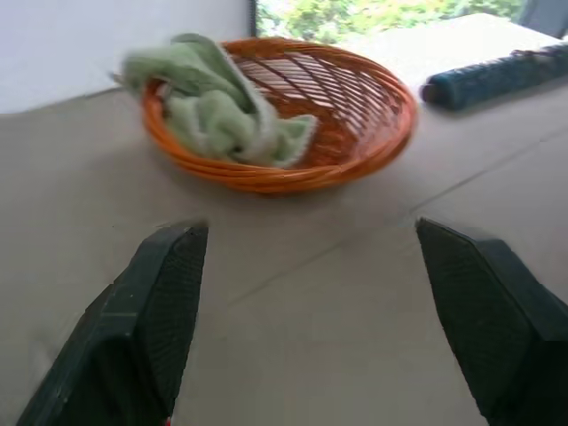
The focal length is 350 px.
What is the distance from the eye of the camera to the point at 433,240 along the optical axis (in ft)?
0.312

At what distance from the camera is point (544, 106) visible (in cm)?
50.4

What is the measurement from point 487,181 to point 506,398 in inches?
14.56

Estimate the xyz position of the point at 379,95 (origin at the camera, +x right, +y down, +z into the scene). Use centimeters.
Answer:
(10.0, -12.5, 36.7)

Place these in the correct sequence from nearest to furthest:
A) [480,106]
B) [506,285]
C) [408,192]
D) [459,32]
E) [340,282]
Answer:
[506,285], [340,282], [408,192], [480,106], [459,32]

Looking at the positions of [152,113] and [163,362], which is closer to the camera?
[163,362]

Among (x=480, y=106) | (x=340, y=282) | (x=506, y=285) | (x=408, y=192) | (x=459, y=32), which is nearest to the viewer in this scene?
(x=506, y=285)

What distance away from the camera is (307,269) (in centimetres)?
28.8

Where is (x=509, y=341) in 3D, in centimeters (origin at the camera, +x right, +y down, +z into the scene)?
(4.2, 2.3, 6.4)

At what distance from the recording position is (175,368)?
7.3cm

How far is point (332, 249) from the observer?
30.4 centimetres

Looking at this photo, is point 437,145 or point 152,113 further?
point 437,145

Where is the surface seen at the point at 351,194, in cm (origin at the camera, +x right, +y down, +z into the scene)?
(6.8, -2.0, 35.4)

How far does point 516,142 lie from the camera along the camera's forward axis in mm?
436

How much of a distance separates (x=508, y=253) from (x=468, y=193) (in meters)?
0.329

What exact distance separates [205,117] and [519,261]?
27.7 cm

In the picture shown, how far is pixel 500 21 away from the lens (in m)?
0.731

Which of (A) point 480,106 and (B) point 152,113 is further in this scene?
(A) point 480,106

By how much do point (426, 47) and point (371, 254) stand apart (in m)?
0.485

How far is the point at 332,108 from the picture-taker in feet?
1.342

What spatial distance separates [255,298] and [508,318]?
0.217m

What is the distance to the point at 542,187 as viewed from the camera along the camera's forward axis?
0.377 m

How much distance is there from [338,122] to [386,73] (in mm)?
71
